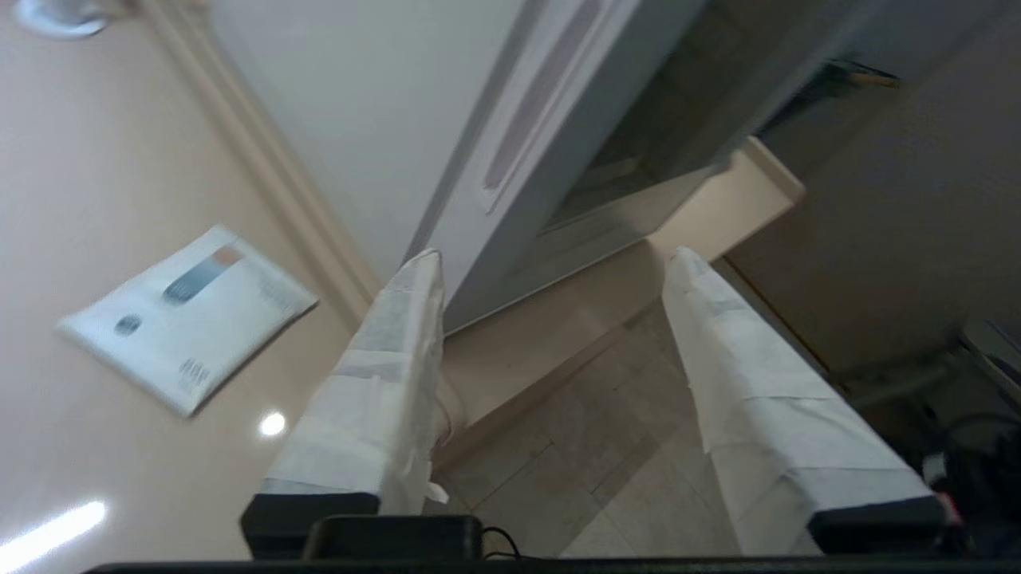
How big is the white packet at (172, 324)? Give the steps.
Actual size ≈ 12.6 cm
Endpoints: (121, 371), (255, 251)
Size in pixels = √((255 − 121)² + (371 − 251)²) = 180 px
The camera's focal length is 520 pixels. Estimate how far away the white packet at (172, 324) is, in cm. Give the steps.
Distance from the camera = focal length × actual size / size in pixels = 520 × 12.6 / 180 = 36.4 cm
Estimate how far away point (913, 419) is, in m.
1.60
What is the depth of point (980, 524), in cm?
58.4
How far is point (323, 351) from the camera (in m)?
0.40
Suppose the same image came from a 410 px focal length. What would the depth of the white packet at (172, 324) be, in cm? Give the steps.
Distance from the camera = focal length × actual size / size in pixels = 410 × 12.6 / 180 = 28.7 cm
